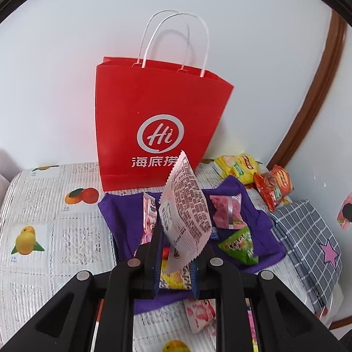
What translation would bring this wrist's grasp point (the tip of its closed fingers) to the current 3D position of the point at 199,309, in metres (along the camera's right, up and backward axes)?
(0.041, -0.168, -0.074)

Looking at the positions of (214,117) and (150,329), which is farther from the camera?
(214,117)

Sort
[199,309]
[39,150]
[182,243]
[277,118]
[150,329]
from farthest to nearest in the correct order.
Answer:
1. [277,118]
2. [39,150]
3. [199,309]
4. [150,329]
5. [182,243]

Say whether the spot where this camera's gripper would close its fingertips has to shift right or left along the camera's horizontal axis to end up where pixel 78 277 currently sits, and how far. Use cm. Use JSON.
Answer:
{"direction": "left", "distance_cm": 4.5}

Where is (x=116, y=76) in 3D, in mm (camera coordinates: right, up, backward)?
(-81, 138, -189)

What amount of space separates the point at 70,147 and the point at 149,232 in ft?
0.974

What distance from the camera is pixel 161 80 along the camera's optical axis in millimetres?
213

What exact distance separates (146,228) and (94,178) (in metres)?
0.201

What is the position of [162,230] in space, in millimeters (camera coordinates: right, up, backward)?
(-9, -36, -106)

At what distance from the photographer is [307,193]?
1.764ft

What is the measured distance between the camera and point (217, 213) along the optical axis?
35.1cm

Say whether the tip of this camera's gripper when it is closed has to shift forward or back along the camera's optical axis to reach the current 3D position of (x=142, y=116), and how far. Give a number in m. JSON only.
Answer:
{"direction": "forward", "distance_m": 0.121}

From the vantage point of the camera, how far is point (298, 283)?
261 mm

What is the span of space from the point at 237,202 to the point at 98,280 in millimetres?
332

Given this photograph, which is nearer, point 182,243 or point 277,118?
point 182,243

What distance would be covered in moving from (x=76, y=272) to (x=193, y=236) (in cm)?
25.5

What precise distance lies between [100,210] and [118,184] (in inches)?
3.36

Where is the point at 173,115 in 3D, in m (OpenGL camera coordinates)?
(-0.003, 0.102, -0.265)

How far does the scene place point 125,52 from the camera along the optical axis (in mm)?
253

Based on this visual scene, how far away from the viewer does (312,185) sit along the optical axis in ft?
1.690

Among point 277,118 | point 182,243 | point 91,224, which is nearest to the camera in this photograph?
point 182,243

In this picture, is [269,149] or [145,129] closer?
[145,129]

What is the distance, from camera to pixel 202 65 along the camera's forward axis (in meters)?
0.320

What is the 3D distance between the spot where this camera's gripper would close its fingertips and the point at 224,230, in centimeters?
25.4

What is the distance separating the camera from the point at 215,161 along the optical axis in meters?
0.494

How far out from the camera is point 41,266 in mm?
188

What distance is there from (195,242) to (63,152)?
0.427 m
